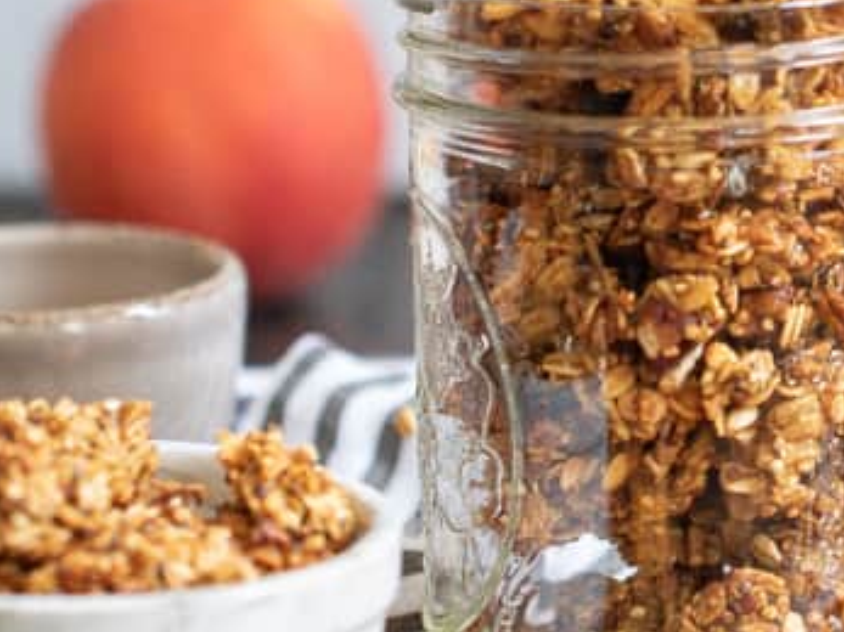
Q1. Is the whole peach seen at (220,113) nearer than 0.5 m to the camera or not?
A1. no

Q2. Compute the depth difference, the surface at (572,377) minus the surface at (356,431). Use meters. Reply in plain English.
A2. Approximately -0.134 m.

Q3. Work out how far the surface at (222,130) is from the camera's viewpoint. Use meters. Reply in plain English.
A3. Roughly 1.026 m from the viewpoint.

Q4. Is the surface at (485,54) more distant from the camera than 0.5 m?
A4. yes

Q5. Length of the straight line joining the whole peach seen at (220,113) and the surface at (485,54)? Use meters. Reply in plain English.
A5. Roughly 0.330 m in a straight line.

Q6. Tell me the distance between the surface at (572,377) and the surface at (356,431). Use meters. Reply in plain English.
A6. approx 0.142 m

